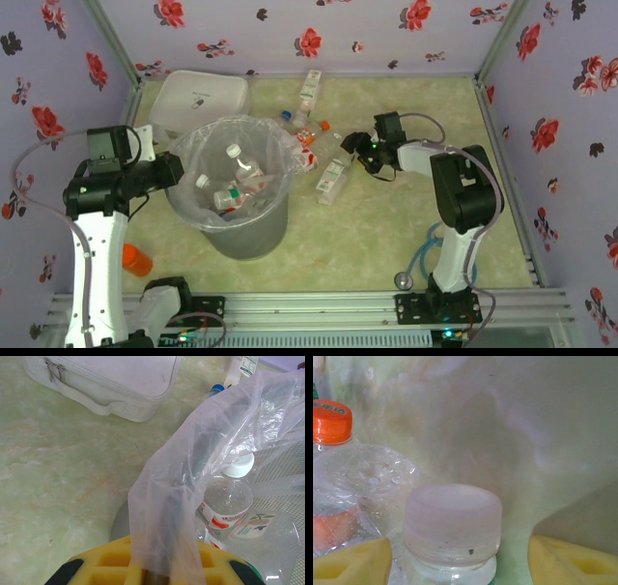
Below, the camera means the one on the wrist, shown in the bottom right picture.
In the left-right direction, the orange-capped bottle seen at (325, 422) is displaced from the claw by 81 mm left.
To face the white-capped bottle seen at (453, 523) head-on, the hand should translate 3 mm left and 22 mm up.
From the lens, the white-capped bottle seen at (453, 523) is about 75 mm away.
